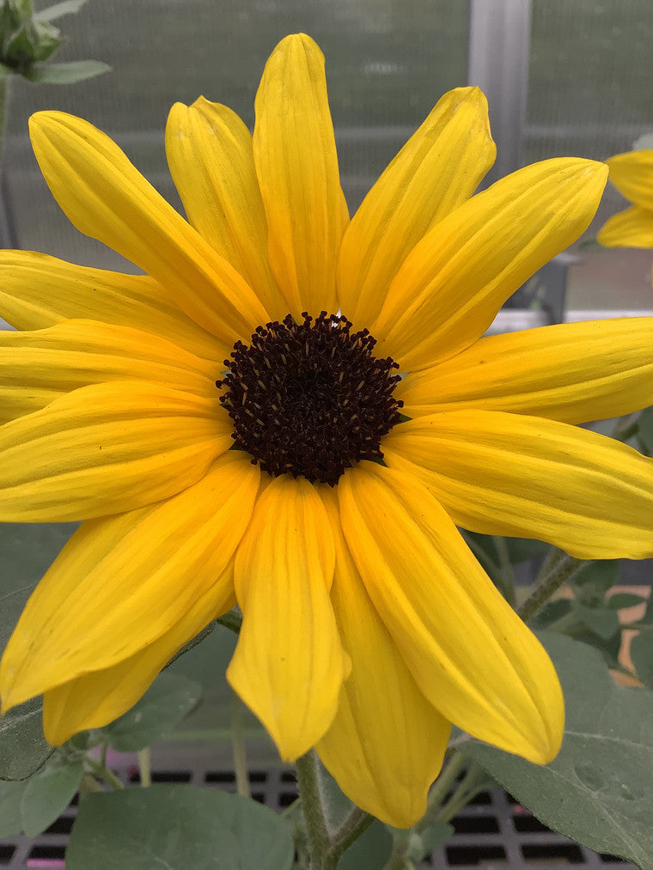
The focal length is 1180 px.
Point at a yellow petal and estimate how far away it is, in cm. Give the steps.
Location: (379, 709)
Opposite edges: (332, 489), (402, 826)
Size in the image = √((402 − 332)² + (826 − 489)²) = 344 px
Real size ≈ 5.9 cm
Depth = focal length × real size / size in the image = 1180 × 5.9 / 344 = 20.2 cm
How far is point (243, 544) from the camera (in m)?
0.216
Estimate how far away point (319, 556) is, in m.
0.216
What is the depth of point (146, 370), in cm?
22.9
